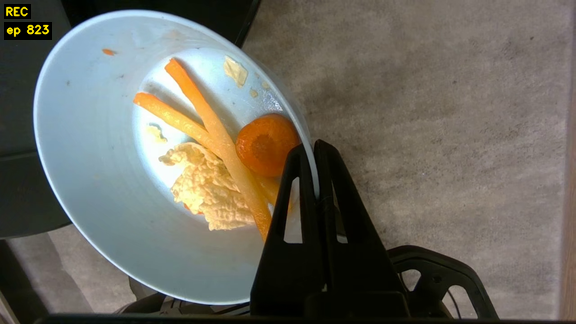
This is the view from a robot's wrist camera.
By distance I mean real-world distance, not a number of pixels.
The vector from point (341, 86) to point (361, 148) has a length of 6.1 inches.
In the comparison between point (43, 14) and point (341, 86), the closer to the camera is point (43, 14).
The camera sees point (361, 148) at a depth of 27.5 inches.
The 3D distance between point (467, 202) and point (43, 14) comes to 32.6 inches.
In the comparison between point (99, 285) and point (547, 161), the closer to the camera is point (547, 161).
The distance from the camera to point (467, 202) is 27.7 inches.
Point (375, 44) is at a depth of 25.2 inches.
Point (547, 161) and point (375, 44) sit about 19.3 inches from each other.
